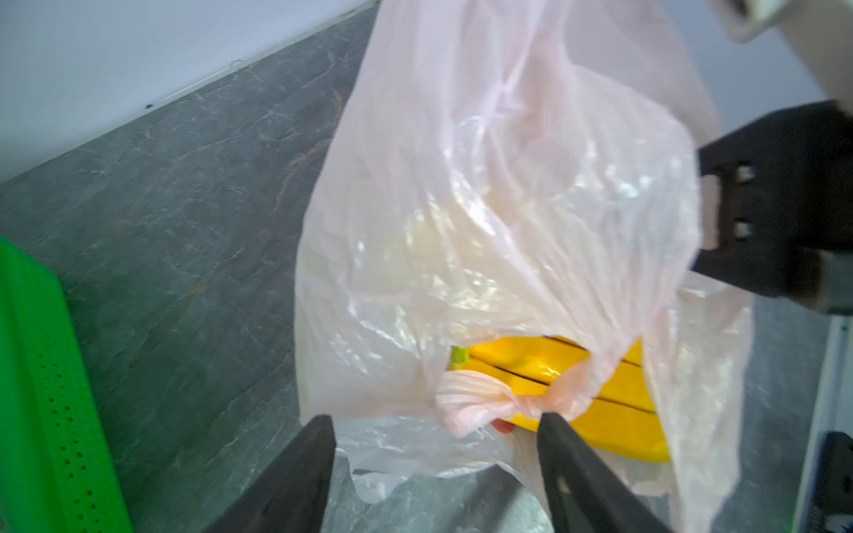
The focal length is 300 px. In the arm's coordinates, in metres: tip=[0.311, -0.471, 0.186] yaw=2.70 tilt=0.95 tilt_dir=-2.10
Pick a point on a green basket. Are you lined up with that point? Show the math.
Green basket: at (78, 507)
Where the gripper would land if lowered straight down: (405, 429)
Gap right in the picture ≈ -0.207 m
Gap up in the picture ≈ -0.042 m
Picture right, in the arm's axes = (cos(yaw), sin(yaw)) = (cos(2.70), sin(2.70)) = (-0.904, 0.427)
Picture up, in the arm's axes = (-sin(yaw), cos(yaw)) = (-0.427, -0.904)
Move = gap right × picture right + gap up × picture up = -0.207 × (-0.904, 0.427) + (-0.042) × (-0.427, -0.904) = (0.205, -0.050) m
Goal = tip + move = (0.311, -0.471) + (0.205, -0.050) = (0.516, -0.521) m
Distance to move = √(0.205² + (-0.050)²) = 0.211 m
Lined up (within 0.02 m)? 0.211 ≥ 0.02, so no
